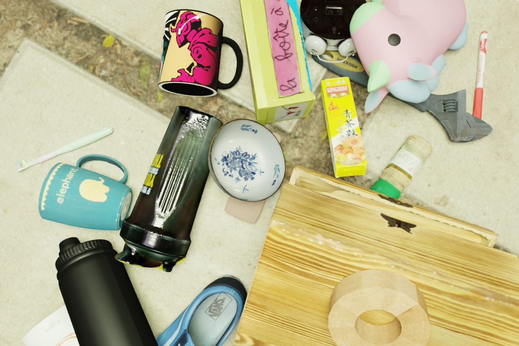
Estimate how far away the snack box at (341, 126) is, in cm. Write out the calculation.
Edge pixels: (335, 78), (351, 176)
True size across the view ≈ 13.5 cm
Size in pixels = sqrt((351 - 335)^2 + (176 - 78)^2) = 99 px
Focal length ≈ 440 px
Distance from the camera = focal length * true size / size in pixels = 440 * 13.5 / 99 = 60.0 cm
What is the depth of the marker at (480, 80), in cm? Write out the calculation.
Edge pixels: (485, 31), (476, 117)
True size across the view ≈ 12.4 cm
Size in pixels = sqrt((485 - 476)^2 + (117 - 31)^2) = 86 px
Distance from the camera = focal length * true size / size in pixels = 440 * 12.4 / 86 = 63.4 cm
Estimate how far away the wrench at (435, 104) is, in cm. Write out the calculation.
Edge pixels: (328, 51), (480, 138)
True size across the view ≈ 25.1 cm
Size in pixels = sqrt((480 - 328)^2 + (138 - 51)^2) = 175 px
Distance from the camera = focal length * true size / size in pixels = 440 * 25.1 / 175 = 63.1 cm
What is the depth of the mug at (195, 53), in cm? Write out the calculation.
Edge pixels: (199, 11), (199, 96)
True size across the view ≈ 12.1 cm
Size in pixels = 96 - 11 = 85 px
Distance from the camera = focal length * true size / size in pixels = 440 * 12.1 / 85 = 62.6 cm
